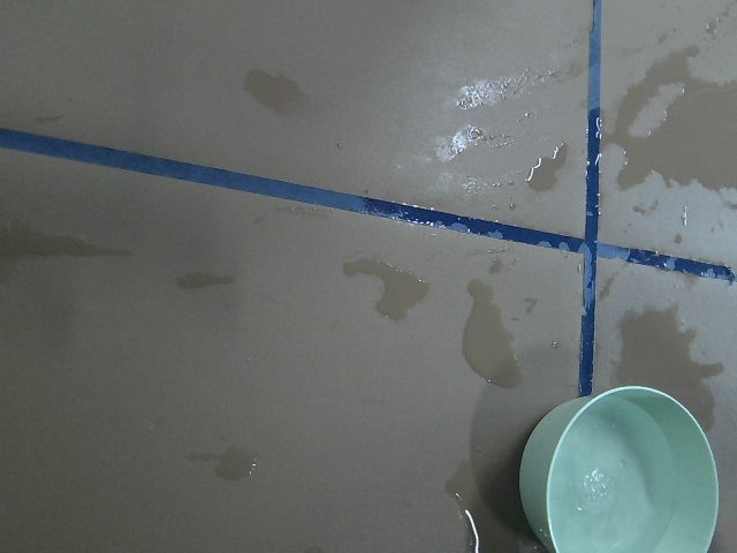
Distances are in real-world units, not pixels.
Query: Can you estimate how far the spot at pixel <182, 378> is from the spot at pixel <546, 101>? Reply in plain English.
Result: Around 28.8 cm.
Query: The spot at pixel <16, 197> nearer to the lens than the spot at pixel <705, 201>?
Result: yes
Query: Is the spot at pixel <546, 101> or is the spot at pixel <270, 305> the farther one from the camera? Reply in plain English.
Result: The spot at pixel <546, 101> is further away.
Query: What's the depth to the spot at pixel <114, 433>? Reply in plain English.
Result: Around 26.3 cm.
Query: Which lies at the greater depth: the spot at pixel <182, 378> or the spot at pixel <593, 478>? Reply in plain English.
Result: The spot at pixel <593, 478> is the more distant one.
